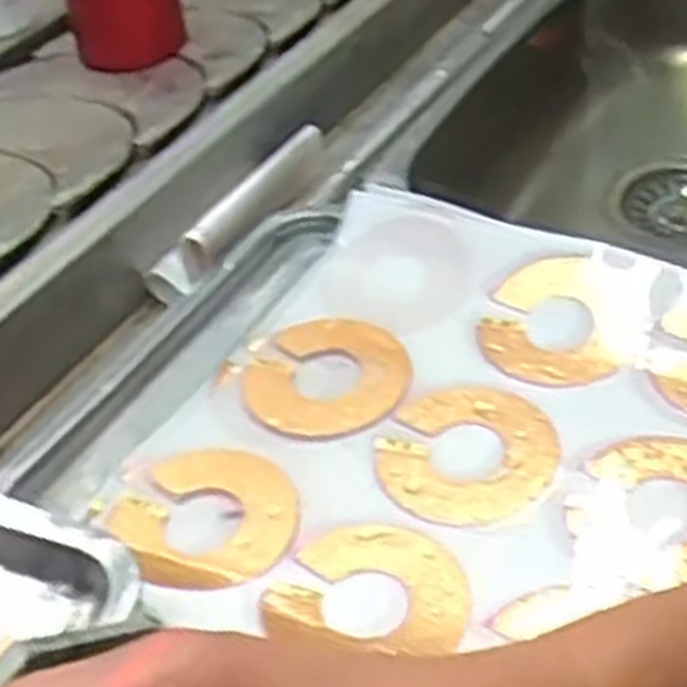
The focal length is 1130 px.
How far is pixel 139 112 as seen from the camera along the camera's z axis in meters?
0.790

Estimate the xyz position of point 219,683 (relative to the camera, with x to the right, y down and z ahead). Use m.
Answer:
(-0.022, 0.060, 0.208)

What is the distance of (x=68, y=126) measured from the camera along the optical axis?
0.791 meters

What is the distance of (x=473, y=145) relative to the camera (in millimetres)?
1153

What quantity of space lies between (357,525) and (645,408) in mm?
147

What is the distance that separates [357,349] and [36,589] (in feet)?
0.688

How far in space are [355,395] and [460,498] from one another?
8.6 centimetres

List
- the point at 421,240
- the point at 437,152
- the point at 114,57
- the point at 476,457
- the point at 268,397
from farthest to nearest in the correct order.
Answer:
the point at 437,152
the point at 114,57
the point at 421,240
the point at 268,397
the point at 476,457

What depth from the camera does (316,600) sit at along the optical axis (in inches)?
18.57

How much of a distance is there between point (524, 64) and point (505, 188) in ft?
0.847

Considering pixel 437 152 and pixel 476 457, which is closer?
pixel 476 457

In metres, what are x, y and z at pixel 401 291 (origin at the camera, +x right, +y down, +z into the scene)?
(0.032, -0.029, 0.631)

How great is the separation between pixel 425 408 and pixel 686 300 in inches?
5.65

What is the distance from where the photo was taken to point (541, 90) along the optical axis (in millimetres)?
1026

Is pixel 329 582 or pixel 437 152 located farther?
pixel 437 152

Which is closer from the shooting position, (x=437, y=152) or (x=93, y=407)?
(x=93, y=407)

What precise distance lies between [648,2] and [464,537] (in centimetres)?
57.5

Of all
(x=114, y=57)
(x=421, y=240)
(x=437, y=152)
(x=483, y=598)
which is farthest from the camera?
(x=437, y=152)

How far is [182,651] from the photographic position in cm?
21.4

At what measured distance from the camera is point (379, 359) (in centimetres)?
58.0

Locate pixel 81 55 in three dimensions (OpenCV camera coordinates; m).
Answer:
(-0.204, -0.224, 0.876)

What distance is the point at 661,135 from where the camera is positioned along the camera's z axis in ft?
2.834

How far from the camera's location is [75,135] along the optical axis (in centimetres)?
78.1
